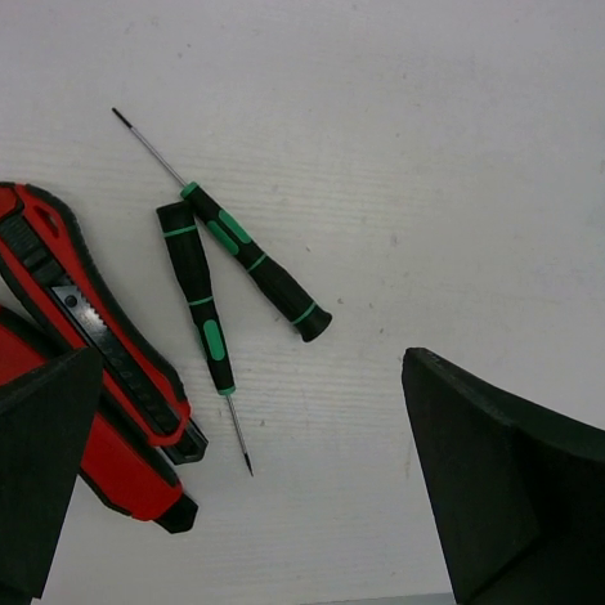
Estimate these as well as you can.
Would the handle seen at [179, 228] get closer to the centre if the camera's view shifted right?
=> No.
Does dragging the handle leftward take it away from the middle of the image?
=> Yes.
